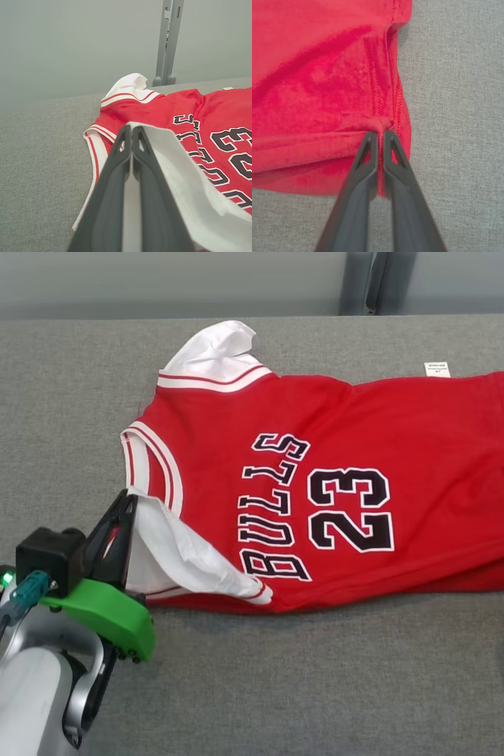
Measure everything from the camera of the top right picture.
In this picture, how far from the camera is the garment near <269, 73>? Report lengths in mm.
That's 166 mm.

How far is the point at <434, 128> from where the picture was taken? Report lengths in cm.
Estimated at 18.1 cm.

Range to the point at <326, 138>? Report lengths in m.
Depth: 0.144 m.

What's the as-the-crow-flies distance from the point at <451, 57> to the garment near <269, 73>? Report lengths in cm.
roughly 16.5 cm

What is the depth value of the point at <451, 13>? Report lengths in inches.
The point at <451, 13> sits about 8.9 in away.

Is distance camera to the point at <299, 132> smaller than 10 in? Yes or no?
yes

